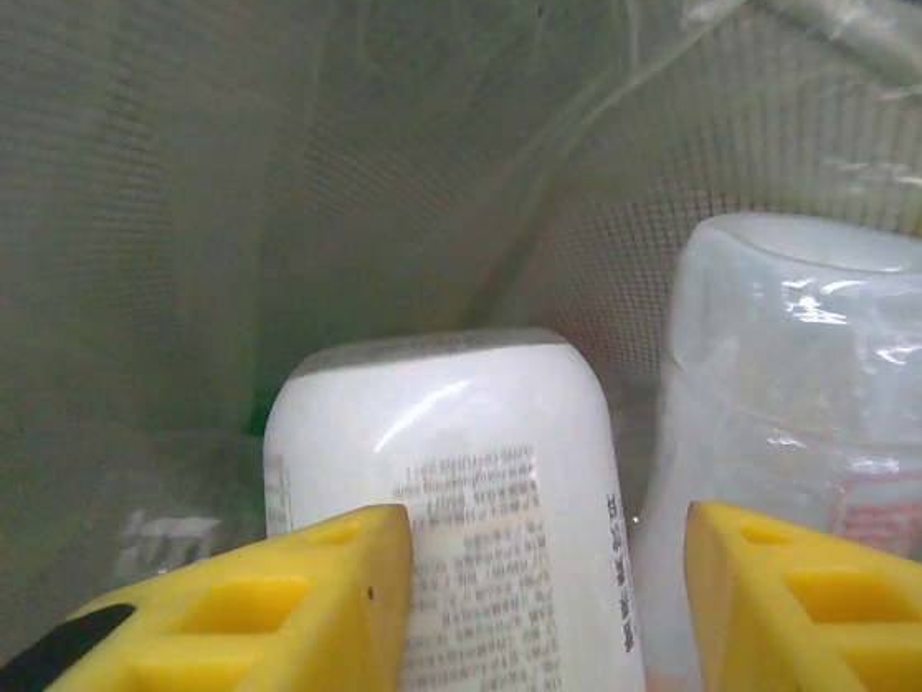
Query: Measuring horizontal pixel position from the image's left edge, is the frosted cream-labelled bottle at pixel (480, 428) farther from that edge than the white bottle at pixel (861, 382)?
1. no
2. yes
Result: 1
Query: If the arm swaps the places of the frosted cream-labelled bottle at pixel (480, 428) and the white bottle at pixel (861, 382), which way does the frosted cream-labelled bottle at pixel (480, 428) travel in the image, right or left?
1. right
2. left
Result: 1
